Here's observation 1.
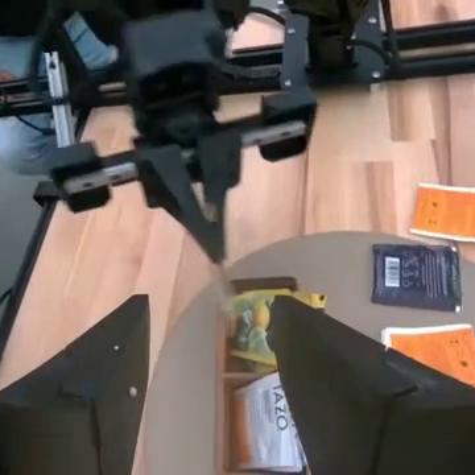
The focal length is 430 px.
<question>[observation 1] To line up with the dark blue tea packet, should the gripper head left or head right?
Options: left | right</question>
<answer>right</answer>
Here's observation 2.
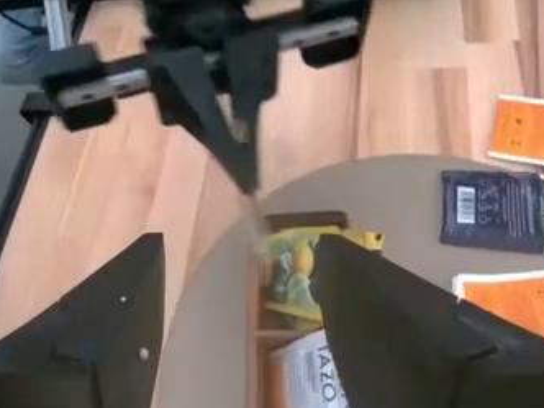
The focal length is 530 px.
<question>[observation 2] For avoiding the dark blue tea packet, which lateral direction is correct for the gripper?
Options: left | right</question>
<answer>left</answer>
